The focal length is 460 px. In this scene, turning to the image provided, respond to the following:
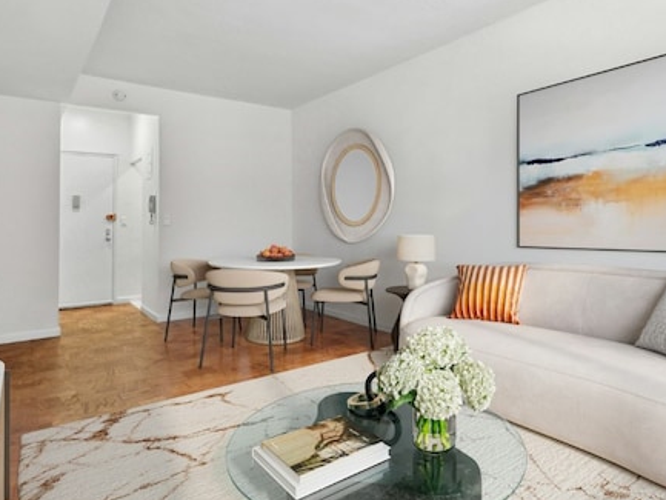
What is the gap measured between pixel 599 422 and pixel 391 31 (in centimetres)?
310

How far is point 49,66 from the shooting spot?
11.9 ft

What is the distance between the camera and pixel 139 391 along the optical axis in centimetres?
311

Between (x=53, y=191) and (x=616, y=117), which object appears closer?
(x=616, y=117)

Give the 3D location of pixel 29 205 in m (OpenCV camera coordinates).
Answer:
(-2.87, -0.43, 4.60)

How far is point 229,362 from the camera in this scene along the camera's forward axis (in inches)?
145

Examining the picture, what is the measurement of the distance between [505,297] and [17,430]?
292cm

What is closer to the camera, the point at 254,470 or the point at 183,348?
the point at 254,470

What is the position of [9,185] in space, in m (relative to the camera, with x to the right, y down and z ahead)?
(-2.99, -0.60, 4.50)

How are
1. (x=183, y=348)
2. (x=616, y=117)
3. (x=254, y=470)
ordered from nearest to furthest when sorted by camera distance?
(x=254, y=470), (x=616, y=117), (x=183, y=348)

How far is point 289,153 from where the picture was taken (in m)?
6.16

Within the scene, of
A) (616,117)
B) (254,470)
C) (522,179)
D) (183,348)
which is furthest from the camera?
(183,348)

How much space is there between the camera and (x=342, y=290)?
4.49 meters

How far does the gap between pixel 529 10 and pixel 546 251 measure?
1.75m

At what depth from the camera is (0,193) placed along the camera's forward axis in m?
4.46

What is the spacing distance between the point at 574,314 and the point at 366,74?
10.4ft

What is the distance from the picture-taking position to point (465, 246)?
12.5 feet

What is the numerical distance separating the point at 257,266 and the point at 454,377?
109 inches

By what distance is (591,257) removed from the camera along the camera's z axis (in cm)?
298

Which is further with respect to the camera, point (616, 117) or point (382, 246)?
point (382, 246)

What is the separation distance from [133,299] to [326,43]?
4626 millimetres

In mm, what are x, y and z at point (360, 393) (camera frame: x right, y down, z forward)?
(119, 592, 1927)

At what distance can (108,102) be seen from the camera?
497cm
